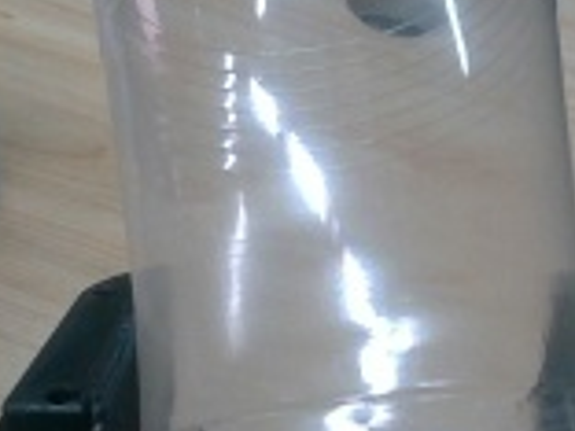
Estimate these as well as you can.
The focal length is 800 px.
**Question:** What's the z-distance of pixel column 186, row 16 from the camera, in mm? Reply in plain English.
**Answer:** Estimated at 85 millimetres.

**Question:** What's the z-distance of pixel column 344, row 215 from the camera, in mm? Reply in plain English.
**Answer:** Estimated at 80 millimetres.

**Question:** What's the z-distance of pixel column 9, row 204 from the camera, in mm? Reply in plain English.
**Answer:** Estimated at 252 millimetres.

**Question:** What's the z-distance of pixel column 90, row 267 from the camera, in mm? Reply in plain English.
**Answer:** Estimated at 237 millimetres.

